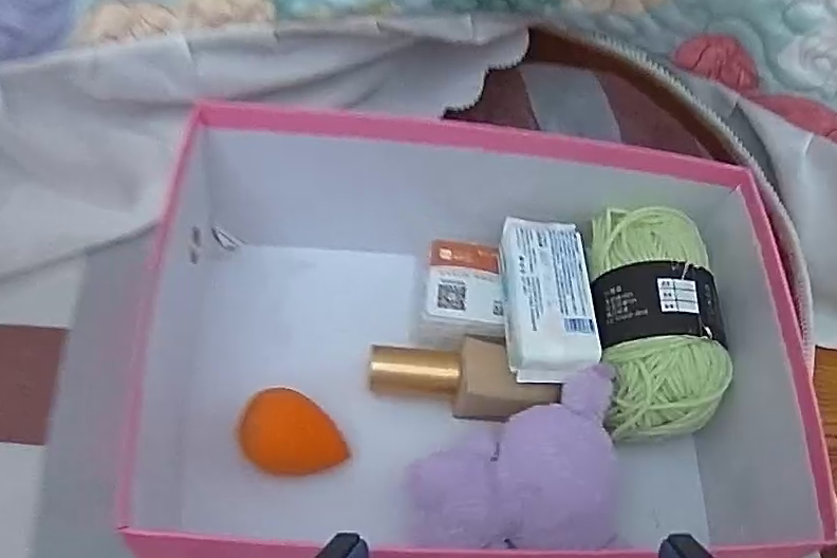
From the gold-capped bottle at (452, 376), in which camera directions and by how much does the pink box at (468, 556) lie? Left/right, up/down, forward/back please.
Right by 0.5 inches / down by 2.4 inches / back by 4.9 inches

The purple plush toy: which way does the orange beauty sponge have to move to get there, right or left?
Right

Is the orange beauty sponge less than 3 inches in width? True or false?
True

